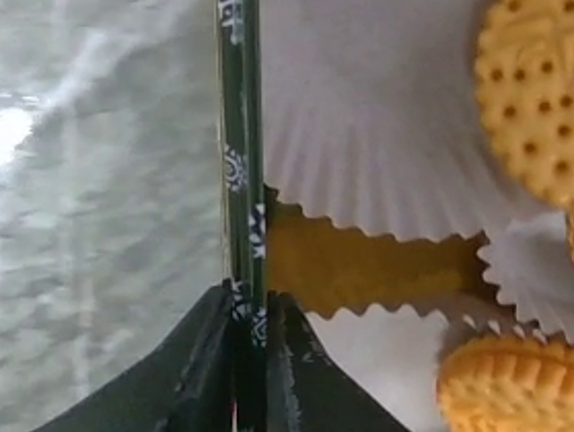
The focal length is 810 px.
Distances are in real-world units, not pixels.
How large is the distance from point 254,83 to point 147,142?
0.052 meters

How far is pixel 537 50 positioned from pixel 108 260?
0.310 ft

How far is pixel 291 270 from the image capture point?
0.158 metres

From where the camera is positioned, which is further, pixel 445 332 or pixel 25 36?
pixel 445 332

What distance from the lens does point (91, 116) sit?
0.502 ft

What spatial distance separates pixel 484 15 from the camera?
0.461 feet

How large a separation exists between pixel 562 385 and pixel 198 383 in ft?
0.299

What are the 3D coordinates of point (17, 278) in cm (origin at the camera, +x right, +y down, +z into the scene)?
(-5.7, 1.3, 16.9)

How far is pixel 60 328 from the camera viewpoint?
176 mm

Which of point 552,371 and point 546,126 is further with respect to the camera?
point 552,371

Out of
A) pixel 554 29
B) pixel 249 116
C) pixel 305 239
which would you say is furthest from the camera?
pixel 305 239

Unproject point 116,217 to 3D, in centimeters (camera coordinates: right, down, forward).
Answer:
(-3.5, 0.0, 16.5)

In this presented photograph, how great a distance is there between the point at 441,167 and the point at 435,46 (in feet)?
0.075

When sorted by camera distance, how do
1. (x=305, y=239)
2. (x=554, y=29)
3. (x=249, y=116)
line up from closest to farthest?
(x=249, y=116) → (x=554, y=29) → (x=305, y=239)

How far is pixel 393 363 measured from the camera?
6.71 inches

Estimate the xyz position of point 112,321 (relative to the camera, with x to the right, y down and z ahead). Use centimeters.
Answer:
(-3.9, 2.3, 17.7)

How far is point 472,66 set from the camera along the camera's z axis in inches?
5.68

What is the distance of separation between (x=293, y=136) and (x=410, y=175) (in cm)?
2.3

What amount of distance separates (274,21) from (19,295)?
0.081 metres

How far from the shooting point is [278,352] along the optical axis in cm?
11.4

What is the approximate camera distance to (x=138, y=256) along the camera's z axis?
17.0 centimetres

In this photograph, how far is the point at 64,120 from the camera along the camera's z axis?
15.3 cm

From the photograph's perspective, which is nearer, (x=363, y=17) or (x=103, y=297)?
(x=363, y=17)
